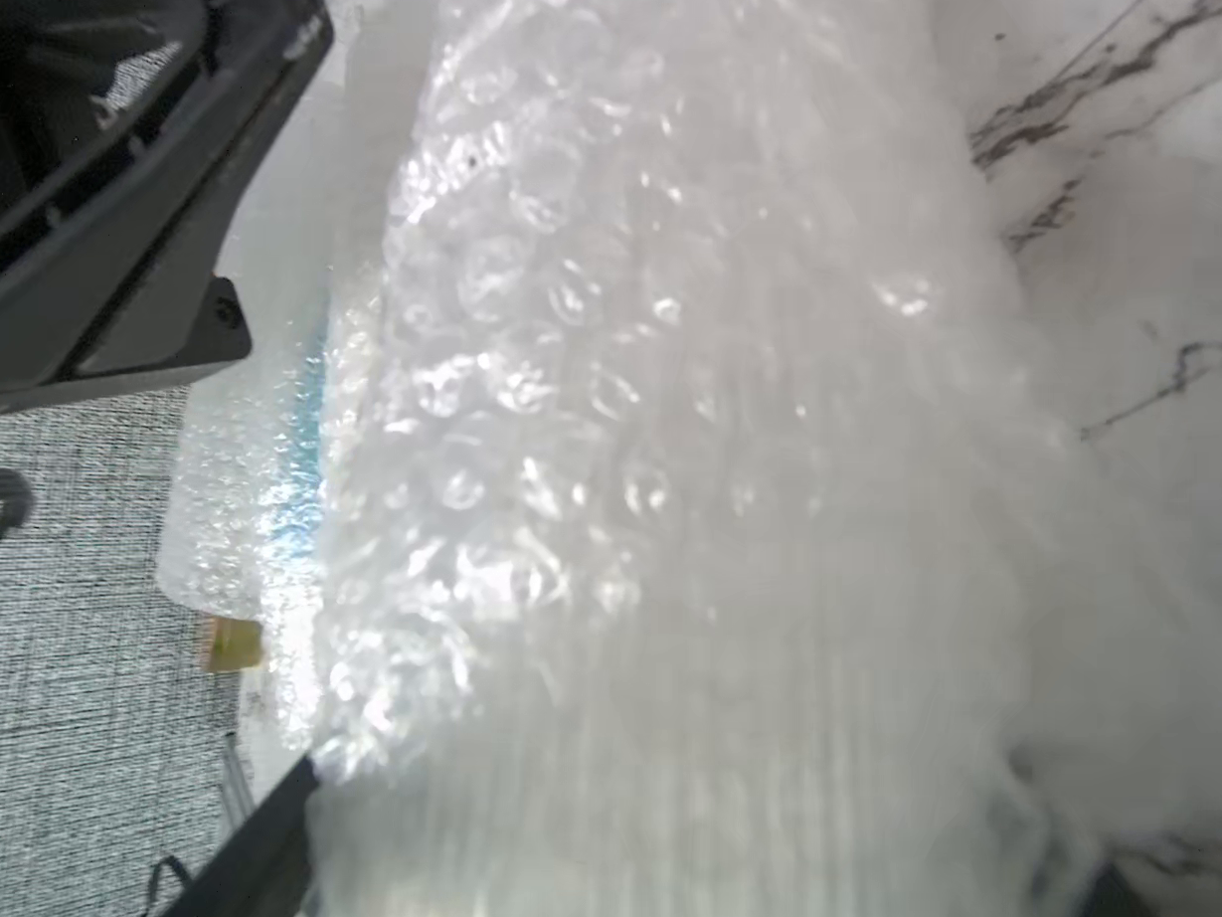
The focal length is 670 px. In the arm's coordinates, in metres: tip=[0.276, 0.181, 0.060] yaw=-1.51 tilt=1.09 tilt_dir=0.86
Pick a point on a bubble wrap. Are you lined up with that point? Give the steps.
Bubble wrap: at (813, 711)
Where the gripper would land, going straight down: (629, 770)
Gap right in the picture ≈ 0.034 m
Gap up in the picture ≈ 0.014 m
Picture right, in the arm's axes = (cos(yaw), sin(yaw)) = (cos(-1.51), sin(-1.51)) = (0.061, -0.998)
Picture up, in the arm's axes = (-sin(yaw), cos(yaw)) = (0.998, 0.061)
Move = gap right × picture right + gap up × picture up = 0.034 × (0.061, -0.998) + 0.014 × (0.998, 0.061) = (0.016, -0.033) m
Goal = tip + move = (0.276, 0.181) + (0.016, -0.033) = (0.292, 0.148) m
Length of the move = √(0.016² + (-0.033)²) = 0.037 m
Lined up (within 0.02 m)? 0.037 ≥ 0.02, so no
